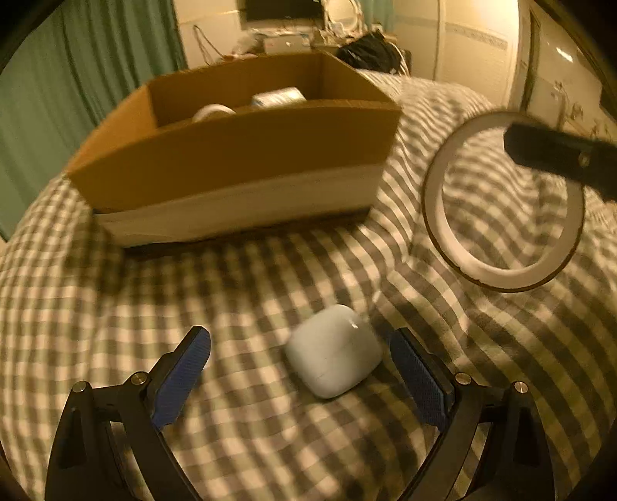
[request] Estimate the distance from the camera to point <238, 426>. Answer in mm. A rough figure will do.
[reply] Approximately 99 mm.
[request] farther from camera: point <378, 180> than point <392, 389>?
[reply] Yes
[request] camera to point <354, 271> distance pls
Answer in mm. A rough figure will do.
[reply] Looks like 155 mm.
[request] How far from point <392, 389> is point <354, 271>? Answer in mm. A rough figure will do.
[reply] Just about 79 mm.
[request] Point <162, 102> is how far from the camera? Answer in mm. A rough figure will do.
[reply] It's roughly 186 mm from the lens.
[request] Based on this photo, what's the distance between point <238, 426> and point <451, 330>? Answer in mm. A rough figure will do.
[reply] 130 mm or so.
